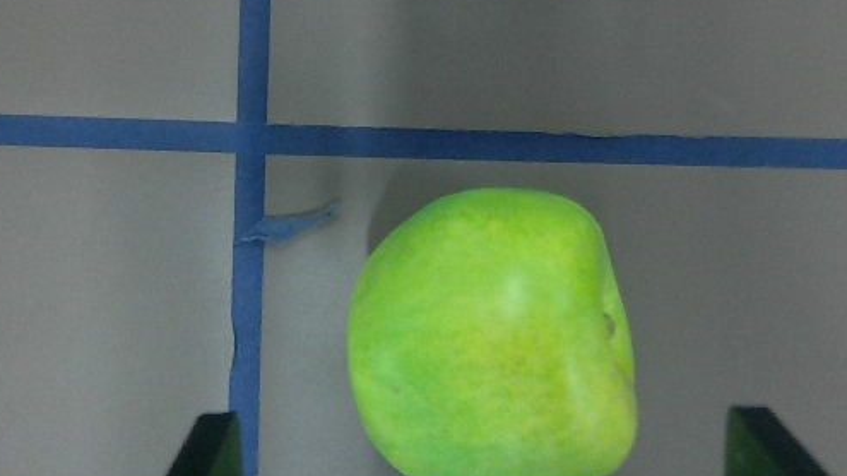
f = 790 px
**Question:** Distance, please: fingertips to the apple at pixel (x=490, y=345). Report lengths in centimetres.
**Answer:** 2.6

